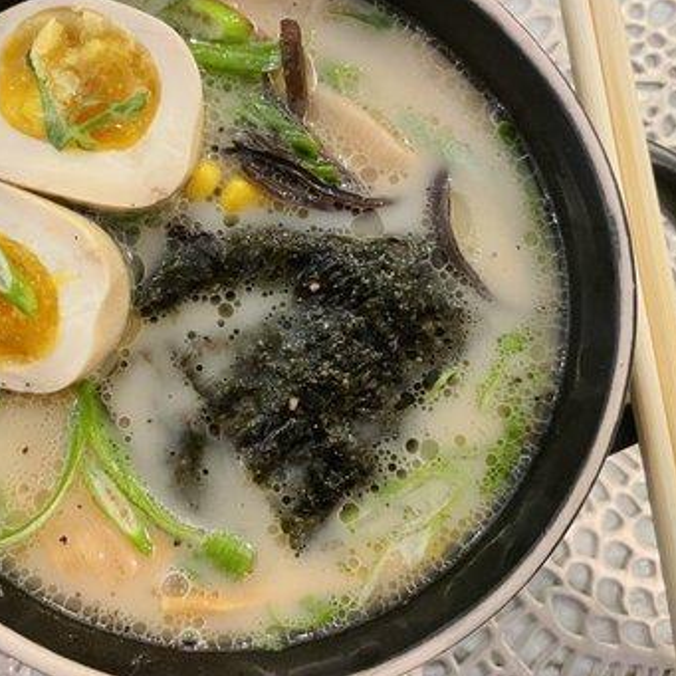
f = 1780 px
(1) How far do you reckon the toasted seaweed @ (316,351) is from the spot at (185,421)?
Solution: About 3.2 centimetres.
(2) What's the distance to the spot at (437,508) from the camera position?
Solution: About 37.2 centimetres.
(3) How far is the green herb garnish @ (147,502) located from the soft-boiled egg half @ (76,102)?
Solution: About 8.5 centimetres.
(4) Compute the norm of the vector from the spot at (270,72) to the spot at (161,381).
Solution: About 7.0 centimetres.
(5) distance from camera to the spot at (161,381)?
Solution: About 37.4 centimetres.
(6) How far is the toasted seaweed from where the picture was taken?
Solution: About 36.4 centimetres.
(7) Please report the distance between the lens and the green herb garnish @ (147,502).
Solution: About 37.2 centimetres.
